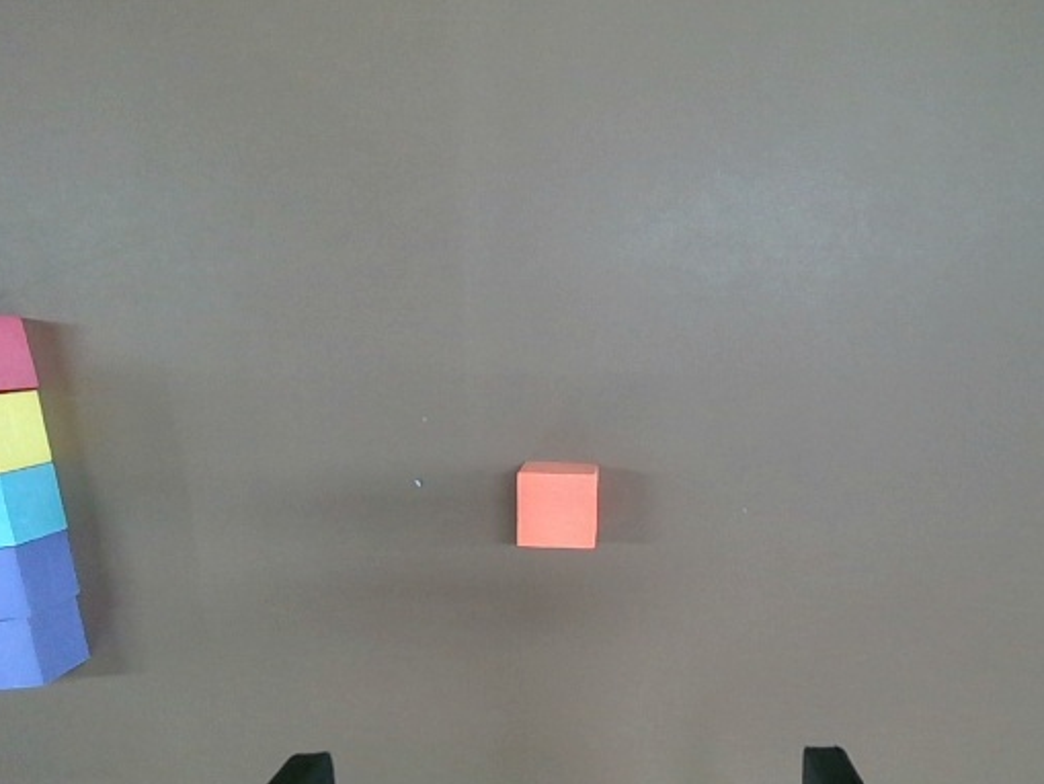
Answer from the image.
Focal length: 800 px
How wide is the orange cube where the fingers would close on it? In inches, please. Number only.
2.4
Guess how far the yellow block is from the lens. In inches, please. Number only.
24.9
How far back from the lens is the orange cube? In inches, please. Number only.
24.6
